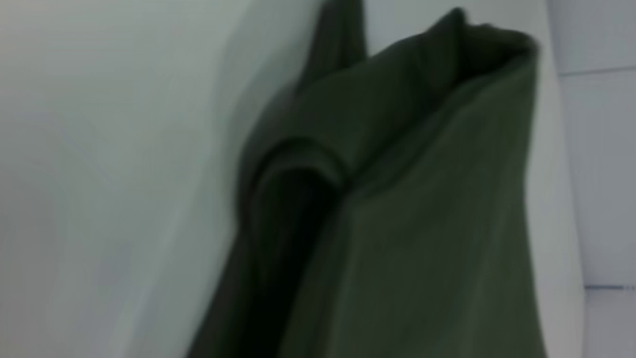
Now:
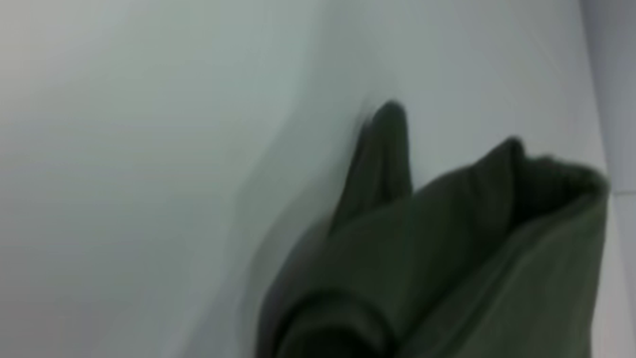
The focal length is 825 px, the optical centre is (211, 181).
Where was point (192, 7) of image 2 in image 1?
out of view
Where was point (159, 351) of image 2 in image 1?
[159, 183]
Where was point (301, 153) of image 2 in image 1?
[271, 22]
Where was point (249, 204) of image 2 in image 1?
[228, 65]
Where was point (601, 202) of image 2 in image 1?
[531, 62]
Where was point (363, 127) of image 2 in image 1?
[324, 1]
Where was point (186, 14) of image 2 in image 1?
out of view
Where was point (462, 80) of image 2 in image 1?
out of view
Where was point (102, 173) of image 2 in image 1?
[108, 30]
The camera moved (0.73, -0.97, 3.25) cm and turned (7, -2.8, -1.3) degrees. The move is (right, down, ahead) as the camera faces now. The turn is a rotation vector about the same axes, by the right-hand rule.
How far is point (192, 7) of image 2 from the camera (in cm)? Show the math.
Match in image 1: out of view, so can't triangulate
Depth ≈ 19.1 cm
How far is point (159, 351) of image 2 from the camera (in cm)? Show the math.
Match in image 1: (159, 183)
Lens distortion: small
Corrected for the turn = (159, 183) rotated by (-7, 2.8, 1.3) degrees = (198, 284)
Shift in y = 284 - 351 = -67 px
Pixels from centre = 284 - 181 = 103 px
Depth = (focal length * move down - pixels from centre * move ahead) / shift = (825 * (-0.97) - 103 * 3.25) / (-67) = (-800.25 - 334.75) / (-67) = -1135 / (-67) = 16.9 cm
